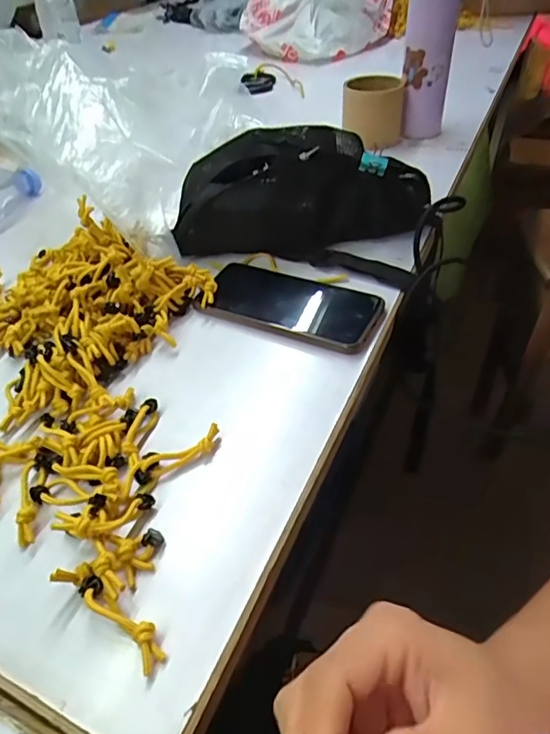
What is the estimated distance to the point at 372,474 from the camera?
1243 millimetres

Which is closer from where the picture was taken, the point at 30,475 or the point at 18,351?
the point at 30,475

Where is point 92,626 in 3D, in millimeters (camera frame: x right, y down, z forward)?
(-97, 138, 266)

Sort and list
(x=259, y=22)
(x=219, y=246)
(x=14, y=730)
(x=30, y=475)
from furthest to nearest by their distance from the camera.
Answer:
(x=259, y=22) > (x=219, y=246) > (x=30, y=475) > (x=14, y=730)

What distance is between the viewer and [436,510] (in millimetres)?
1296

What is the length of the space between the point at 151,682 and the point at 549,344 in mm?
984

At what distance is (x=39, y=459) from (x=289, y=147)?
35.1 centimetres

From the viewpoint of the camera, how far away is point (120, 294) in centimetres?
42.7

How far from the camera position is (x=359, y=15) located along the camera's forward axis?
1.101 metres

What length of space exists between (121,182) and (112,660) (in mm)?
390

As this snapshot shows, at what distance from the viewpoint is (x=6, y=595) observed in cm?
28.1

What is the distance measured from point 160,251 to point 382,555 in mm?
1062

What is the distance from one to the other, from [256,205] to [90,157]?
0.160m

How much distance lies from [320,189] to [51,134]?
0.265m

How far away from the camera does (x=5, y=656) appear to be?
25.7cm

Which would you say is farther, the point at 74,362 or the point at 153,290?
the point at 153,290

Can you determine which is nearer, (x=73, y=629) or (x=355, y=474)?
(x=73, y=629)

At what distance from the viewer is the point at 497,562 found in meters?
1.307

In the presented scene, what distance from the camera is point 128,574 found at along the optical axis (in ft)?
0.926

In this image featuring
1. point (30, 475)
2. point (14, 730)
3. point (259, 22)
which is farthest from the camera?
point (259, 22)

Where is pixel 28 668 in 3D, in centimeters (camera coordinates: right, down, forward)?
(-12.4, 15.2, 25.2)

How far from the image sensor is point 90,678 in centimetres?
24.9

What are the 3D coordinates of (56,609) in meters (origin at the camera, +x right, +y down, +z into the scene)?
(-0.119, 0.132, 0.273)
